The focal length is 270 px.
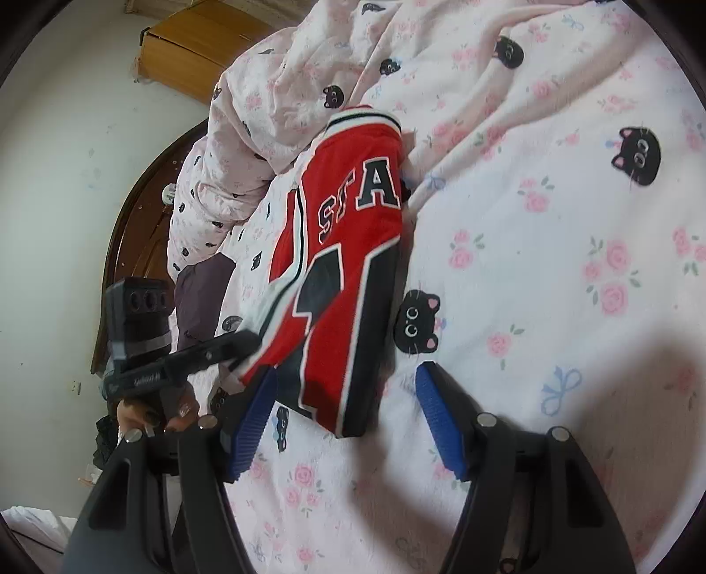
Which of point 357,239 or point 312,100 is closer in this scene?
point 357,239

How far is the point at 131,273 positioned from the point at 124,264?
0.07 m

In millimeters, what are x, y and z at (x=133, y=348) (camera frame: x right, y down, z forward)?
(-186, 46, 181)

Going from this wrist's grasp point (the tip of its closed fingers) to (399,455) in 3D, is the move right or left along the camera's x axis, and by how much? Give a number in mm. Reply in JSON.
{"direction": "right", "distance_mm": 21}

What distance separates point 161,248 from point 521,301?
5.282 feet

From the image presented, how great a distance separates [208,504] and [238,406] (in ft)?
0.14

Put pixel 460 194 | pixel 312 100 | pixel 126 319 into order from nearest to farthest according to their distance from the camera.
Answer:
1. pixel 460 194
2. pixel 126 319
3. pixel 312 100

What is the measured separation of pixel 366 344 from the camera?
0.400ft

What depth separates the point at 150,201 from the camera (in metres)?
1.21

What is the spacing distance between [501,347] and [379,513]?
0.284 ft

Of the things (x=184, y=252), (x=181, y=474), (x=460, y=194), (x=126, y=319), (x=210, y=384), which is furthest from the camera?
(x=184, y=252)

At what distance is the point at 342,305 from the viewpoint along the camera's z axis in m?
0.13

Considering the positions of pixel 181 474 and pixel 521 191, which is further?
pixel 521 191

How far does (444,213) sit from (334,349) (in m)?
0.09

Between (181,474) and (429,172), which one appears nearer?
(181,474)

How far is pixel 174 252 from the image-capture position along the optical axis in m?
0.78

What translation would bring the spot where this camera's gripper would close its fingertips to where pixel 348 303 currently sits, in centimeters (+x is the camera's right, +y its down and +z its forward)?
(0.0, -3.3, 0.1)

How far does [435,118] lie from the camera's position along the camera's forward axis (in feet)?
0.52

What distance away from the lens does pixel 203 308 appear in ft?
1.39

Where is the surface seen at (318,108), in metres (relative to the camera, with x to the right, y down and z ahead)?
(-0.034, -0.232, 0.277)

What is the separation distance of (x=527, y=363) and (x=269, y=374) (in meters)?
0.10

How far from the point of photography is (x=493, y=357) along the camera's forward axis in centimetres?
8.9

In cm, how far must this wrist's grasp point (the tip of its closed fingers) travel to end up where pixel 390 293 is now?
4.3

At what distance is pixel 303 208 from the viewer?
0.727 ft

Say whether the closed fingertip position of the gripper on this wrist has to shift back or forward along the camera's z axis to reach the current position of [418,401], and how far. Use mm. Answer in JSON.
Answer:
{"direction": "back", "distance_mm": 23}

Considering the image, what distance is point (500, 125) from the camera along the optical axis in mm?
109

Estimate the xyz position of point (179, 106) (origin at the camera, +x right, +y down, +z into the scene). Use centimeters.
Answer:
(-114.7, -130.6, 125.0)
